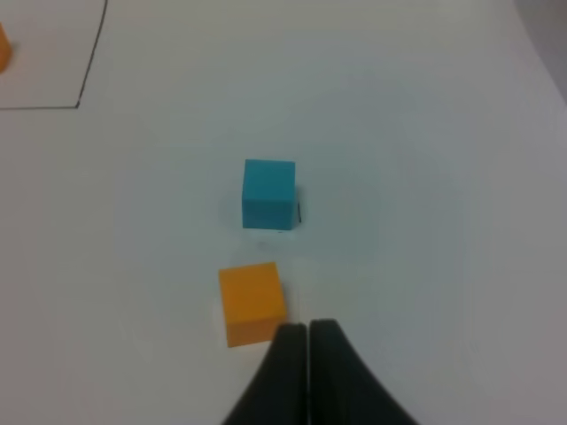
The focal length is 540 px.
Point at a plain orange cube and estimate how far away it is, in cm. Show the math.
Pixel: (251, 288)
Endpoints: (247, 265), (259, 341)
Size in pixels = √((259 - 247)² + (341 - 265)²) = 77 px
Real size ≈ 5.3 cm
Distance from the camera = focal length × real size / size in pixels = 540 × 5.3 / 77 = 37.2 cm
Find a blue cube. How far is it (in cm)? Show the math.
Pixel: (268, 189)
Endpoints: (267, 229), (270, 161)
Size in pixels = √((270 - 267)² + (229 - 161)²) = 68 px
Real size ≈ 5.6 cm
Distance from the camera = focal length × real size / size in pixels = 540 × 5.6 / 68 = 44.5 cm
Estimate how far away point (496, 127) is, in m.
0.531
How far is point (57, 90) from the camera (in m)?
0.525
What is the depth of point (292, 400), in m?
0.085
